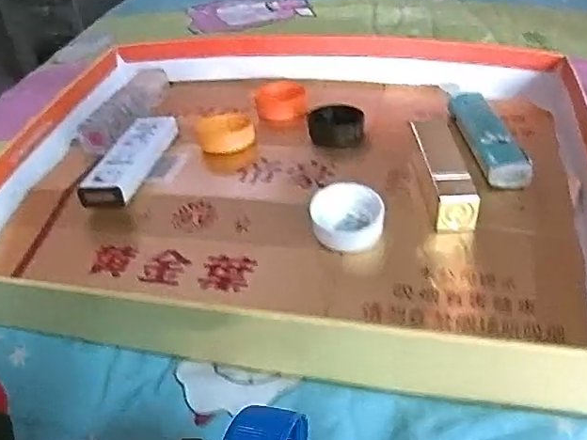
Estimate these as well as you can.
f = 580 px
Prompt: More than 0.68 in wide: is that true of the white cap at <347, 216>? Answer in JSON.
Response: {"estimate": true}

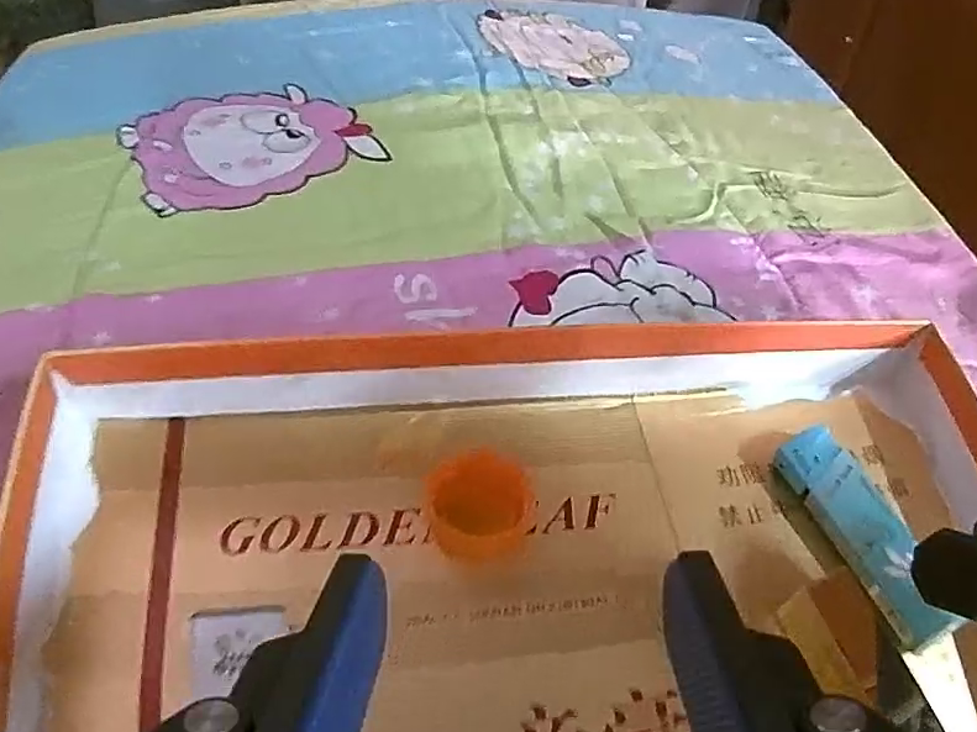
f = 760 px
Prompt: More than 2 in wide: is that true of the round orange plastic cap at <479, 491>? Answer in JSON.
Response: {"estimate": false}

